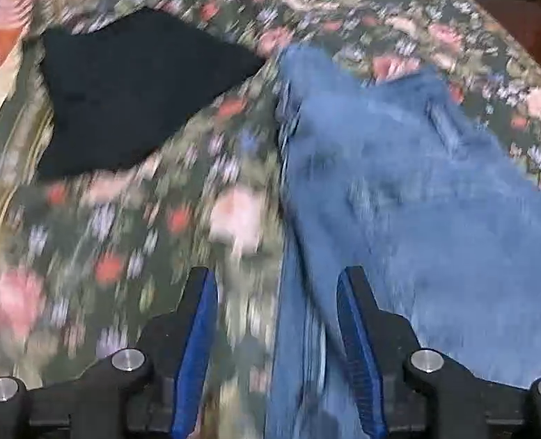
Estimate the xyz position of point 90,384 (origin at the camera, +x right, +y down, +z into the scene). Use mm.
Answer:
(-30, 29, 65)

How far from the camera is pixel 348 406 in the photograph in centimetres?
18.8

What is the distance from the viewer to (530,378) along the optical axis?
188 millimetres

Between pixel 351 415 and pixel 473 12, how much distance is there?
60.6cm

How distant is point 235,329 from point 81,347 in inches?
4.64

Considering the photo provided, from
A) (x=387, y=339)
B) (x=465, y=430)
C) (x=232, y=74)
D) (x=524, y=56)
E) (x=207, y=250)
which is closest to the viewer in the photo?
(x=465, y=430)

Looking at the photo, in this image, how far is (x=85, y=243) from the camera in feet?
1.04

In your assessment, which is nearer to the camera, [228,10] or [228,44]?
[228,44]

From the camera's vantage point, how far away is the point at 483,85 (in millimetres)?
468

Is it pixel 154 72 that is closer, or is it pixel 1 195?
pixel 1 195

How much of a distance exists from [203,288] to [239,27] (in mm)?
510

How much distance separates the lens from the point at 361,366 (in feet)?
0.29

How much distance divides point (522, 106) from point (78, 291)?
0.51 metres

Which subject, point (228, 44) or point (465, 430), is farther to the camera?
point (228, 44)

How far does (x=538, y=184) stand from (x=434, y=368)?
0.40 meters

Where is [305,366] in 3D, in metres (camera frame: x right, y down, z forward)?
(0.017, 0.073, 0.201)

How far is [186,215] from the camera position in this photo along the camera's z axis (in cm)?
29.6

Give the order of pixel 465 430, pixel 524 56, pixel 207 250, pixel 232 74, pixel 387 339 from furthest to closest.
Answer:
pixel 524 56
pixel 232 74
pixel 207 250
pixel 387 339
pixel 465 430

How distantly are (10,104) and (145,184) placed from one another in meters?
0.22

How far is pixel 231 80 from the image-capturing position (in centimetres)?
43.1

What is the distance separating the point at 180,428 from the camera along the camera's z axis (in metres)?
0.07

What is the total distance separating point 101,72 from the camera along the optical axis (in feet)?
1.46

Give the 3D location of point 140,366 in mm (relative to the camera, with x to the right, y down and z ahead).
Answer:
(-23, 27, 72)
